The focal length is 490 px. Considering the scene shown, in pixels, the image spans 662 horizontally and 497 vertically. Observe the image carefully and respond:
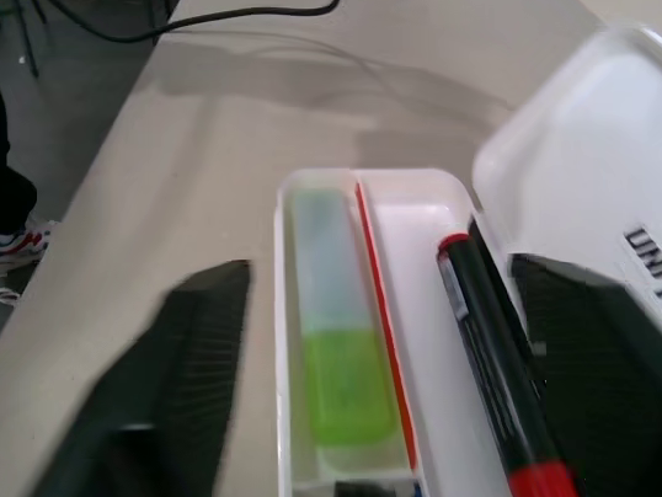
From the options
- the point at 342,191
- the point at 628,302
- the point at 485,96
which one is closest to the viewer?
the point at 628,302

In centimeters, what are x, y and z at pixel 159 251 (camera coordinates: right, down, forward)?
(-7.6, 0.1, 21.6)

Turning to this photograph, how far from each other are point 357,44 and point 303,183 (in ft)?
0.578

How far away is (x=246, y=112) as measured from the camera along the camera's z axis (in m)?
0.290

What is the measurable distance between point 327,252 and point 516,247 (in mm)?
76

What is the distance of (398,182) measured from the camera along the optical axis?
22.8 cm

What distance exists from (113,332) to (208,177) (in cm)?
9.4

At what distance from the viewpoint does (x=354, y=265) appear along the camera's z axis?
0.194m

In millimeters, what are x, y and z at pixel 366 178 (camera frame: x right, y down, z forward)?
(16, -32, 226)

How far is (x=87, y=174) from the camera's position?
0.815 feet

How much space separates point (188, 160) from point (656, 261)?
21.4cm

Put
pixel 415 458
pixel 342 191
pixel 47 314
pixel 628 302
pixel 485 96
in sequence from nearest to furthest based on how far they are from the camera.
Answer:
pixel 628 302
pixel 415 458
pixel 47 314
pixel 342 191
pixel 485 96

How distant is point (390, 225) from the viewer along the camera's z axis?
224 mm

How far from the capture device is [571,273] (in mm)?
86

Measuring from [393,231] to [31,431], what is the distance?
15.7 centimetres

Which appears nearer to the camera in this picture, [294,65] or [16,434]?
[16,434]

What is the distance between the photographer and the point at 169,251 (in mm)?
217

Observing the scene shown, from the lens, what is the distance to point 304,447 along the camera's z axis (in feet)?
0.514

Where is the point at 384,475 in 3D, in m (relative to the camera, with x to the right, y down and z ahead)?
(0.016, 0.069, 0.148)

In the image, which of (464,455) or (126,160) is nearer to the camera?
(464,455)

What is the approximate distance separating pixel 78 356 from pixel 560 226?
0.188 metres

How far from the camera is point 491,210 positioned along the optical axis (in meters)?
0.209

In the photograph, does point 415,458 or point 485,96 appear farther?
point 485,96
